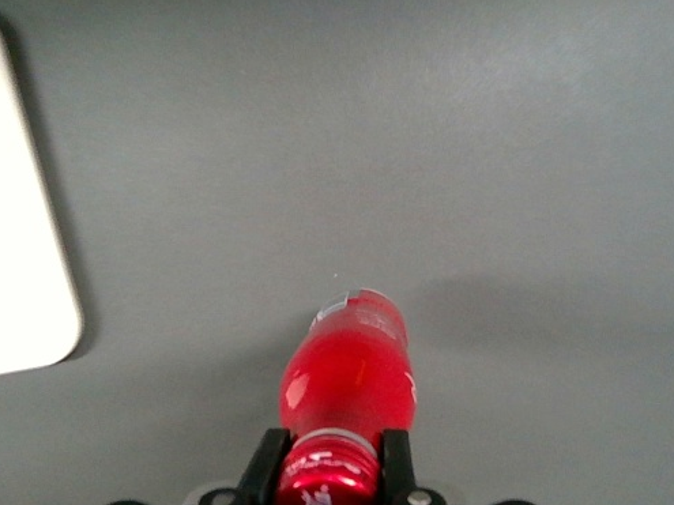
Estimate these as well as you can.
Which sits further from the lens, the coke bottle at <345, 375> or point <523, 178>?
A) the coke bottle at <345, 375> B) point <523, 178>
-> B) point <523, 178>
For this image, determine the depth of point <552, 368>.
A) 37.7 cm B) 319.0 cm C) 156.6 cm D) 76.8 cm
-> A) 37.7 cm
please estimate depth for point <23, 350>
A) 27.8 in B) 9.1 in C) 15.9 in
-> C) 15.9 in
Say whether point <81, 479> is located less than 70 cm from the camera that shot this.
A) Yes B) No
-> A) Yes
